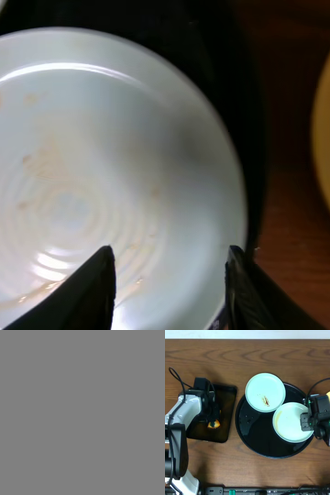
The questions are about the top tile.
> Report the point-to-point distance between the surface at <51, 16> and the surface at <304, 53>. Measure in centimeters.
~14.9 centimetres
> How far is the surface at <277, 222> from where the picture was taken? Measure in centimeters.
~17.5 centimetres
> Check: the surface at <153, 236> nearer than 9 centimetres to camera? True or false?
false
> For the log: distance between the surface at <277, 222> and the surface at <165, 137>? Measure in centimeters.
~8.3 centimetres
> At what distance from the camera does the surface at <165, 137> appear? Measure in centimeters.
~16.9 centimetres
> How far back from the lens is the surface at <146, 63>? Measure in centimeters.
~16.5 centimetres
